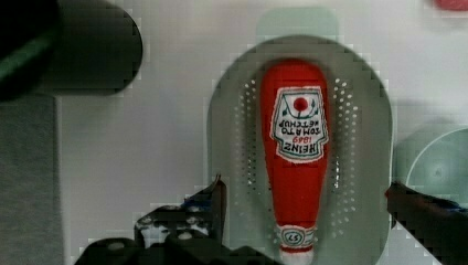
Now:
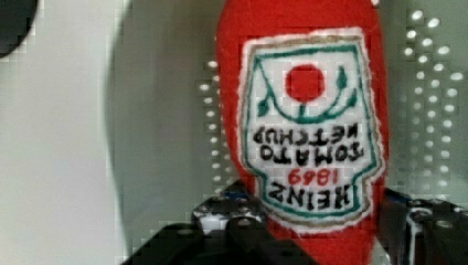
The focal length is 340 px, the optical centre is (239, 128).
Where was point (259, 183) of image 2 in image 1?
moved
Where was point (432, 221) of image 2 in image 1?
on the gripper
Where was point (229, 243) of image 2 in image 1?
on the gripper
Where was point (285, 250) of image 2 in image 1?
on the gripper
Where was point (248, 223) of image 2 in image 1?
on the gripper
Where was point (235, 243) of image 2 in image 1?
on the gripper
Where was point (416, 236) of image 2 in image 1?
on the gripper
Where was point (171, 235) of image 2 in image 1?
on the gripper
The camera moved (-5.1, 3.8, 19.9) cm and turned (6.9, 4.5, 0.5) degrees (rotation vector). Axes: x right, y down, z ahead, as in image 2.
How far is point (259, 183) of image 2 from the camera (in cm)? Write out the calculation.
Same point in image 1: it moved, so can't triangulate
Depth by eye ~ 13.2 cm
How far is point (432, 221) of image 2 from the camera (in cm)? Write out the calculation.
Same point in image 1: it moves with the camera, so can't triangulate
Depth by eye ~ 11.3 cm
